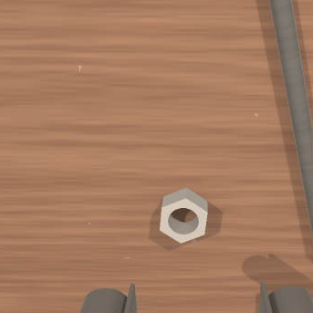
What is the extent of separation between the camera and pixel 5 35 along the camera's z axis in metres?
0.163

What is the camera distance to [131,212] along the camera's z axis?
18.7 centimetres

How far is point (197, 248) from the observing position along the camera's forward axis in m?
0.191

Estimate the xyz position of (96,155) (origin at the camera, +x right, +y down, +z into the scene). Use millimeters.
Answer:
(-25, 0, 178)

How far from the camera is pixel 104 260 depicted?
0.198 meters

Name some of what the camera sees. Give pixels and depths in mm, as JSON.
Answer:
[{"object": "nut", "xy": [183, 227], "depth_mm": 182}, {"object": "pen", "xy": [295, 86], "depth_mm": 152}]

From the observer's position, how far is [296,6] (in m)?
0.148

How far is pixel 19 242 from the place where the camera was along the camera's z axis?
19.8 centimetres

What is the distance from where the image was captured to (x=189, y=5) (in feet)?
0.499

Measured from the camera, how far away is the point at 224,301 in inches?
7.94
